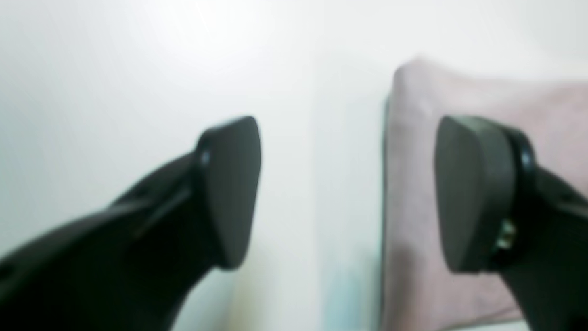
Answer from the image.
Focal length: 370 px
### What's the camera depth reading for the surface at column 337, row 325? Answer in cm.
About 18.2 cm.

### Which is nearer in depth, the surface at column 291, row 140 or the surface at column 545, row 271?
The surface at column 545, row 271.

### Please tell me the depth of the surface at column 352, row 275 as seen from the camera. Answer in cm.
About 18.6 cm.

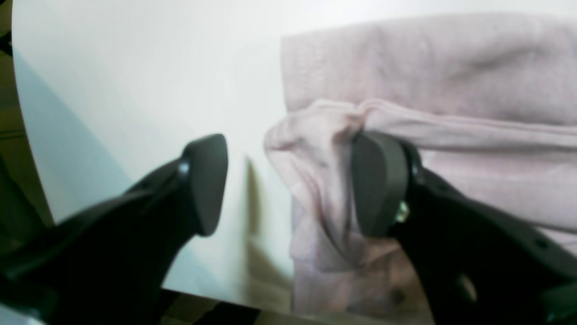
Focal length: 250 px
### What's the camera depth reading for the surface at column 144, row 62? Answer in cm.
About 13.0 cm.

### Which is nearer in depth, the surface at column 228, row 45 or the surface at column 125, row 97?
The surface at column 228, row 45.

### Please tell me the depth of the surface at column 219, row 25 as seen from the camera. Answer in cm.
About 11.1 cm.

